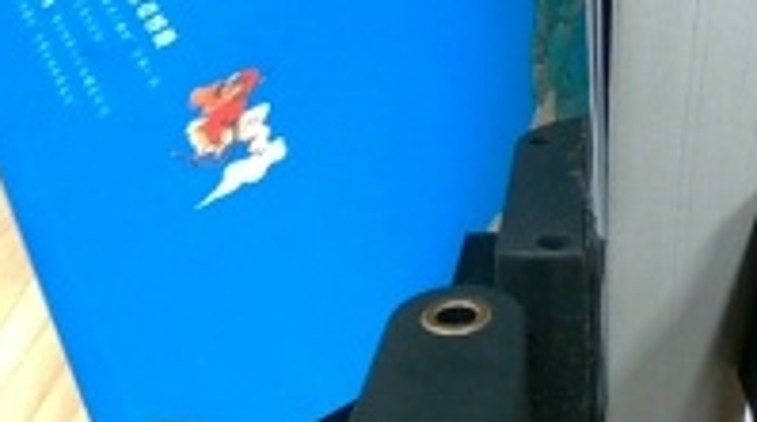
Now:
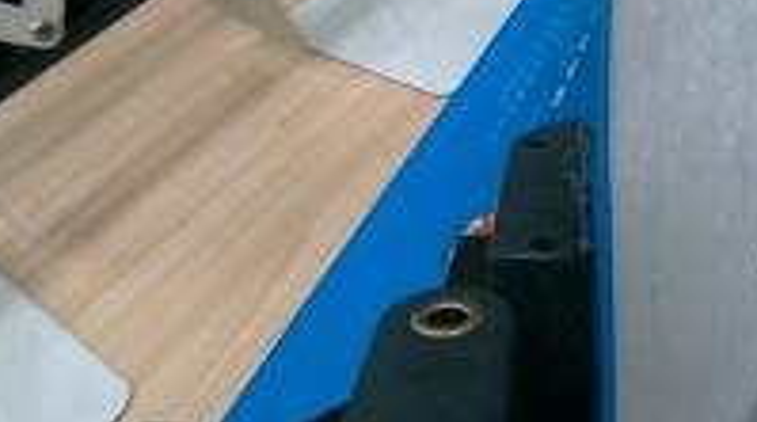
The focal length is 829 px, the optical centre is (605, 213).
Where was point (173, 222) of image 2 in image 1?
out of view
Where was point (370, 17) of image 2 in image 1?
out of view
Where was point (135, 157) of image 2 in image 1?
out of view
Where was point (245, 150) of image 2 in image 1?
out of view
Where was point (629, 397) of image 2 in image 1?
moved
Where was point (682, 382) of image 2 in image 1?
moved
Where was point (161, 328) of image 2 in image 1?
out of view
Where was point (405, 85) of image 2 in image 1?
out of view
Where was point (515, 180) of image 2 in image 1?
on the gripper
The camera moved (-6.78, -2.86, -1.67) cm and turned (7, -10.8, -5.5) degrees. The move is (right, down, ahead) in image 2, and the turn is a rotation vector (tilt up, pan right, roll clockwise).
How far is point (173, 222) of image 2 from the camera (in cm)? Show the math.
Same point in image 1: out of view, so can't triangulate
Depth by eye ≈ 32.2 cm
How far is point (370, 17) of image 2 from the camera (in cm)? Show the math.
Same point in image 1: out of view, so can't triangulate
Depth by eye ≈ 39.5 cm
